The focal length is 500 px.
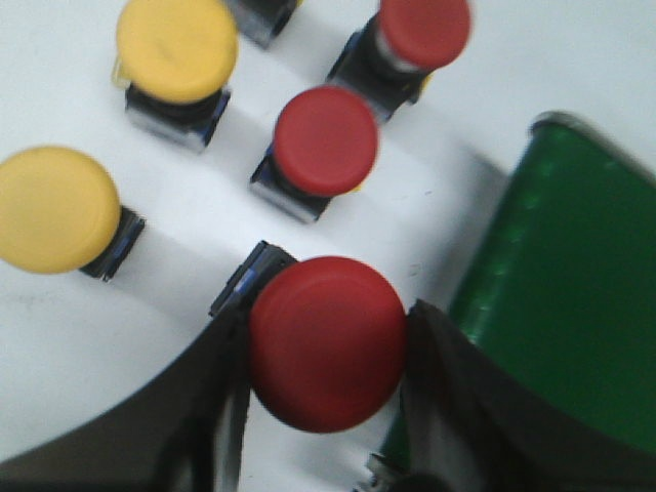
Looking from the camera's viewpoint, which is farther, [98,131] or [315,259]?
[98,131]

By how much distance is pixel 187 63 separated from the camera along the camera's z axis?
0.166m

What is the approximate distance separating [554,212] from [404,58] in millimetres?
86

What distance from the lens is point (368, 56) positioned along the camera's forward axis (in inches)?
8.47

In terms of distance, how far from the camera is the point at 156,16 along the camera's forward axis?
0.538 feet

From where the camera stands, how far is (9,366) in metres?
0.209

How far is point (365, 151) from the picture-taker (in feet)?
0.587

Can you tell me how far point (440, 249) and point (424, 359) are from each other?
16.4 centimetres

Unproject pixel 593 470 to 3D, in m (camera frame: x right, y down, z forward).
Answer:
(0.032, 0.030, 0.060)

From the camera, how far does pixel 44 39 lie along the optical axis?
0.224 meters

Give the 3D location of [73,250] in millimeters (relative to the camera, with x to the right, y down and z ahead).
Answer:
(-76, 8, 151)

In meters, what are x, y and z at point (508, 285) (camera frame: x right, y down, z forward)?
(0.070, 0.024, 0.197)

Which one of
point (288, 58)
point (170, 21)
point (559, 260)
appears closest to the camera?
point (170, 21)

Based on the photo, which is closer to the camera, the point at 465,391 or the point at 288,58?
the point at 465,391

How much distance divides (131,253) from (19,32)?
0.355 ft

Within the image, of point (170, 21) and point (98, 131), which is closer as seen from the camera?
point (170, 21)

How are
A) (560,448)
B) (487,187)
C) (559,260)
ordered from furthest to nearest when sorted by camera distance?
(487,187) > (559,260) > (560,448)

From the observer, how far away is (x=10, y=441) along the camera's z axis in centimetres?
20.7

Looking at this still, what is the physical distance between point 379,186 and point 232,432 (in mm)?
177

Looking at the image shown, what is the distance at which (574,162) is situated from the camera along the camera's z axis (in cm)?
20.9

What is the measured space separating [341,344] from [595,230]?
0.471 ft

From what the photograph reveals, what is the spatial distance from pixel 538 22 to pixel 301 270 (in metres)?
0.256

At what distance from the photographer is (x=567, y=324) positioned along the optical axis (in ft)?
0.664
